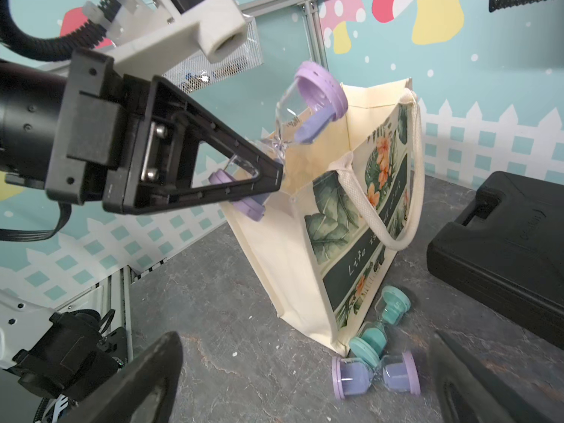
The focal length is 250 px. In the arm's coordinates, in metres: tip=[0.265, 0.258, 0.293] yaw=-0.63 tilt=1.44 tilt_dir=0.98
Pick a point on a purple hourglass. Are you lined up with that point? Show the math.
Purple hourglass: pixel (313, 102)
Spot straight below the gripper: below the picture
Error right in the picture ≈ 0.017 m
Error up in the picture ≈ 0.131 m
Picture right, in the arm's axes = (cos(yaw), sin(yaw)) = (cos(-0.63), sin(-0.63)) = (0.808, -0.589)
Picture up, in the arm's axes = (-sin(yaw), cos(yaw)) = (0.589, 0.808)
Move = error right × picture right + error up × picture up = 0.017 × (0.808, -0.589) + 0.131 × (0.589, 0.808) = (0.091, 0.096) m
New position = tip + move = (0.265, 0.258) + (0.091, 0.096) = (0.356, 0.354) m
Distance to move = √(0.091² + 0.096²) = 0.132 m
Lined up (within 0.02 m)? 0.132 ≥ 0.02, so no
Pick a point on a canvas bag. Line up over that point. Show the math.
Canvas bag: pixel (291, 262)
Spot straight below the gripper: below the picture
Error right in the picture ≈ -0.047 m
Error up in the picture ≈ 0.156 m
Picture right, in the arm's axes = (cos(yaw), sin(yaw)) = (cos(-0.63), sin(-0.63)) = (0.808, -0.589)
Picture up, in the arm's axes = (-sin(yaw), cos(yaw)) = (0.589, 0.808)
Move = error right × picture right + error up × picture up = -0.047 × (0.808, -0.589) + 0.156 × (0.589, 0.808) = (0.054, 0.154) m
New position = tip + move = (0.265, 0.258) + (0.054, 0.154) = (0.319, 0.412) m
Distance to move = √(0.054² + 0.154²) = 0.163 m
Lined up before moving (within 0.02 m)? 0.163 ≥ 0.02, so no
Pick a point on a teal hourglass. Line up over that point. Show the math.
Teal hourglass: pixel (384, 317)
Spot straight below the gripper: below the picture
Error right in the picture ≈ 0.051 m
Error up in the picture ≈ 0.177 m
Picture right, in the arm's axes = (cos(yaw), sin(yaw)) = (cos(-0.63), sin(-0.63)) = (0.808, -0.589)
Picture up, in the arm's axes = (-sin(yaw), cos(yaw)) = (0.589, 0.808)
Move = error right × picture right + error up × picture up = 0.051 × (0.808, -0.589) + 0.177 × (0.589, 0.808) = (0.145, 0.113) m
New position = tip + move = (0.265, 0.258) + (0.145, 0.113) = (0.410, 0.371) m
Distance to move = √(0.145² + 0.113²) = 0.184 m
Lined up before moving (within 0.02 m)? 0.184 ≥ 0.02, so no
